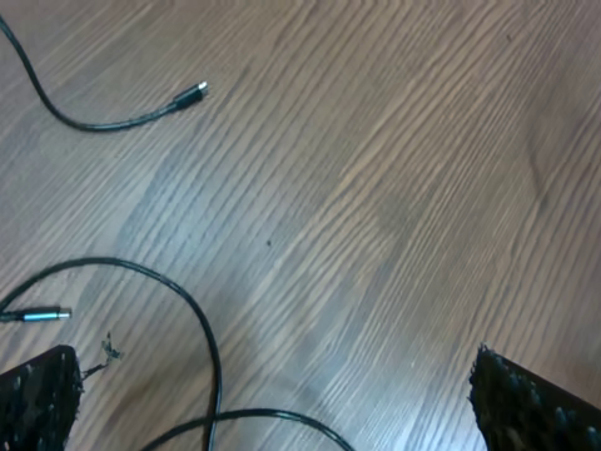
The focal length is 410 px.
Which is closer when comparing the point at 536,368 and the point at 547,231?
the point at 536,368

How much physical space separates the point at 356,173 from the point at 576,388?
0.277 m

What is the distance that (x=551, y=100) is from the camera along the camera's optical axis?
1.362 feet

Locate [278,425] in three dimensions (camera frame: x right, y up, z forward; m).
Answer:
(-0.017, -0.152, 0.308)

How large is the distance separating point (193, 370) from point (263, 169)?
0.165 metres

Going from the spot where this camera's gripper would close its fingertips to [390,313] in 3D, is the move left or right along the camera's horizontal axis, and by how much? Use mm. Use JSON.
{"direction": "right", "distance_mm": 79}

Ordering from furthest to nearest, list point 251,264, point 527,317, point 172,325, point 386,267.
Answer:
point 527,317 > point 386,267 > point 251,264 > point 172,325

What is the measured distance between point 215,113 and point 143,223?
0.352 ft

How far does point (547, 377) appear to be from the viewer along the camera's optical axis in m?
0.367

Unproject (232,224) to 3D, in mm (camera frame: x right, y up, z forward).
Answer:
(-54, 1, 322)

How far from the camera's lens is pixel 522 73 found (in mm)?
413

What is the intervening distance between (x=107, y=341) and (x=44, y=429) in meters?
0.230

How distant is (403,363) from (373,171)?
164mm

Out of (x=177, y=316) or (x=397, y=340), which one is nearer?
(x=177, y=316)

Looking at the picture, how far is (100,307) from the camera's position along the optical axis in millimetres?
290

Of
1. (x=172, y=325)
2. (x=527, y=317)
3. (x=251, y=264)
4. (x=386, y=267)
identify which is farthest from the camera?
(x=527, y=317)

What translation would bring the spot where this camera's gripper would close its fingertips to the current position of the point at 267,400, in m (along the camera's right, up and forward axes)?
(-0.020, -0.099, 0.213)

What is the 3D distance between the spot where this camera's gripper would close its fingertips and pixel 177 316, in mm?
227

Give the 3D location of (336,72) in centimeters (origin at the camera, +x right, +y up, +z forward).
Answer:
(3.1, 13.7, 36.4)

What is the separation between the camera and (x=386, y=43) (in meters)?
0.381

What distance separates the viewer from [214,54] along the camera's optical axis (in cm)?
34.0

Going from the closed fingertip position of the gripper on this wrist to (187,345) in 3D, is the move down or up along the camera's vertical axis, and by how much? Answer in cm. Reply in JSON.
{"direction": "down", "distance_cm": 5.6}

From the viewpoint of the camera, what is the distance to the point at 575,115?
16.52 inches

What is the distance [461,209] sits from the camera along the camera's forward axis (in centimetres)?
37.3

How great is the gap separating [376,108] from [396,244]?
0.123m

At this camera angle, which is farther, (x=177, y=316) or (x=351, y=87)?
(x=351, y=87)

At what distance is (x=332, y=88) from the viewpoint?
36.1 centimetres
